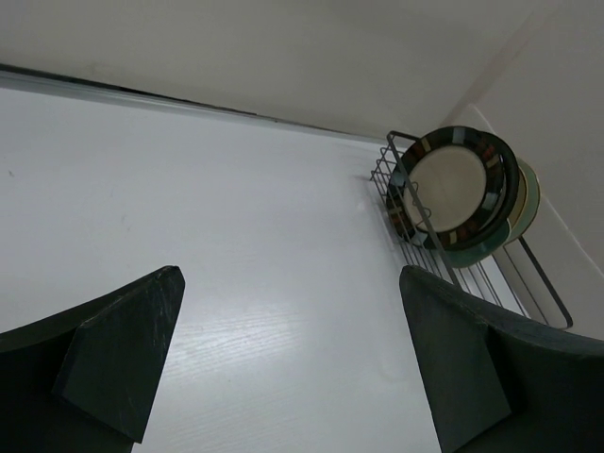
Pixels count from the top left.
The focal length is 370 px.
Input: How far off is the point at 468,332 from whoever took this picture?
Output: About 9.0 centimeters.
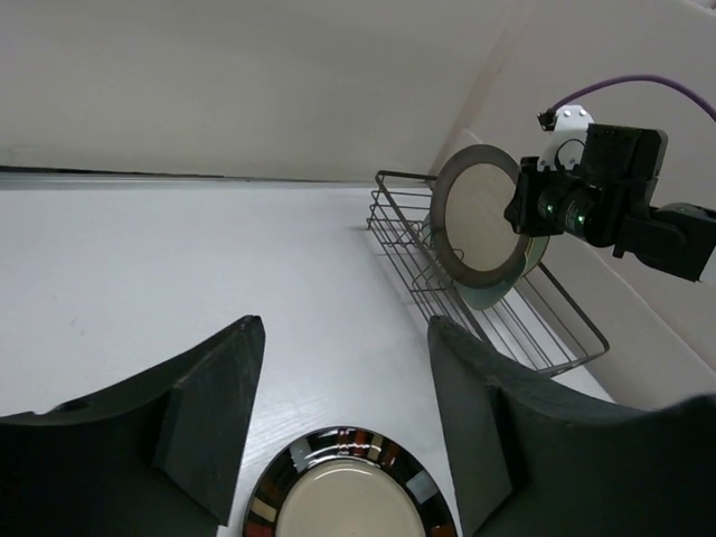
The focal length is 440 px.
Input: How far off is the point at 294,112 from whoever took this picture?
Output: About 73.6 centimeters.
